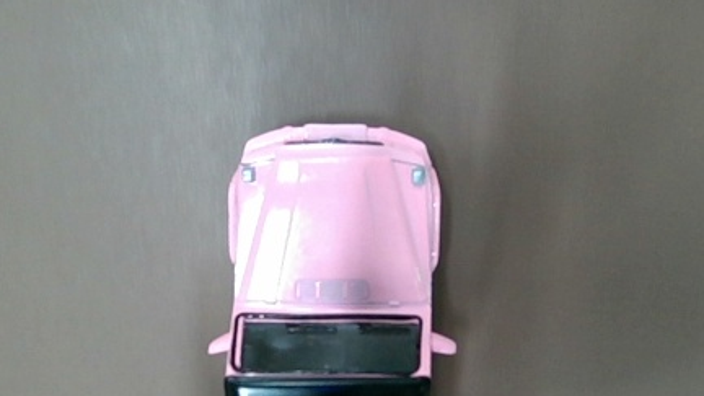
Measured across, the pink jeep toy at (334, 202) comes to 4.9 cm.
